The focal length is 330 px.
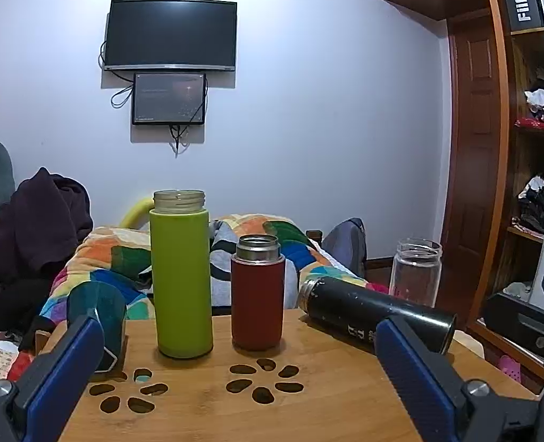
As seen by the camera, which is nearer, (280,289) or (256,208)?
(280,289)

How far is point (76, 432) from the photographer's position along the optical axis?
0.194m

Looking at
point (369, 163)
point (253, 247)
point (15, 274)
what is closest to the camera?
point (253, 247)

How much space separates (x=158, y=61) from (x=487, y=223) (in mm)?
2434

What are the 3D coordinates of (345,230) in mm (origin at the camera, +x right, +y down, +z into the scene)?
(462, 55, 2019)

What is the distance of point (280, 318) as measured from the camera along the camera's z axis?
0.369 m

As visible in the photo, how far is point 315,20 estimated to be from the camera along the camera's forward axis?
1.868m

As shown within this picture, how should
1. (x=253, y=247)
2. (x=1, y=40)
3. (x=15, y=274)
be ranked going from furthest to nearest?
(x=1, y=40)
(x=15, y=274)
(x=253, y=247)

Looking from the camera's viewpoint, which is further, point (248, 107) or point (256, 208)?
point (256, 208)

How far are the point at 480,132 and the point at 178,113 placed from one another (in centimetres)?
212.8

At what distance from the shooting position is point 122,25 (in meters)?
1.460

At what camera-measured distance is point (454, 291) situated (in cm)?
215.0

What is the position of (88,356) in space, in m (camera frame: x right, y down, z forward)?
(-0.061, 0.046, 0.090)

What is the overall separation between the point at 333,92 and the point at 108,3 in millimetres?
1543

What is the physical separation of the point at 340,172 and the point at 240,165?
2.246 ft

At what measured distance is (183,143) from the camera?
1804 millimetres

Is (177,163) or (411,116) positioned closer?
(177,163)

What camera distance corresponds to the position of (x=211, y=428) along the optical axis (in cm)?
23.1

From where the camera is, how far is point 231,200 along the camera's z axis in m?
1.974

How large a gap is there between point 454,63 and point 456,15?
1.395ft

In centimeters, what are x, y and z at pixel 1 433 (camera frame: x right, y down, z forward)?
(-5.8, 4.7, 4.1)

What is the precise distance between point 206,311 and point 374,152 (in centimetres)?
212.1

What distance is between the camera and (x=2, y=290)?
0.697 m
